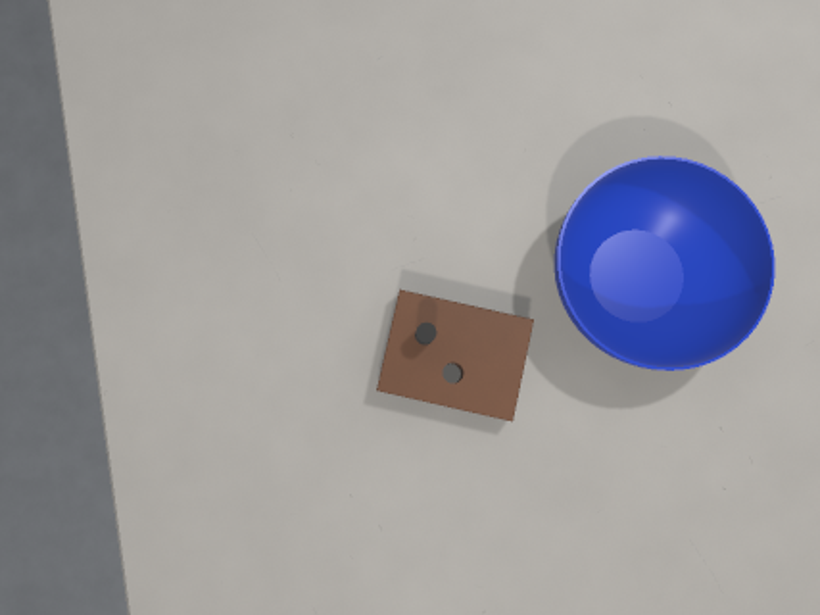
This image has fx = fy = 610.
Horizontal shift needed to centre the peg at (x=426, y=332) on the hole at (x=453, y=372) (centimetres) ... 2.1
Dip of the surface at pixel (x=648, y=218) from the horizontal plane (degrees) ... 32
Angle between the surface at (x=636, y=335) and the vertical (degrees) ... 56
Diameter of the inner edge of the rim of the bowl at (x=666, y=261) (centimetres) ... 8.8
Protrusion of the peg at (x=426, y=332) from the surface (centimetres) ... 1.3
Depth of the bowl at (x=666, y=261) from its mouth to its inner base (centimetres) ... 3.1
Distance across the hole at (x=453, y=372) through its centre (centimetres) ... 0.9
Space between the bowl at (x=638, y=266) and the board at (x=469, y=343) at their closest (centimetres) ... 1.4
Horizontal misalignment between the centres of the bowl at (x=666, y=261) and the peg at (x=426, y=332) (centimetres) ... 10.3
